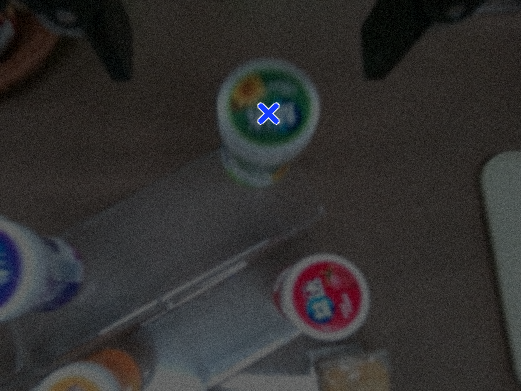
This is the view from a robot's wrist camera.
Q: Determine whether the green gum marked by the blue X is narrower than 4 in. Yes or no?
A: yes
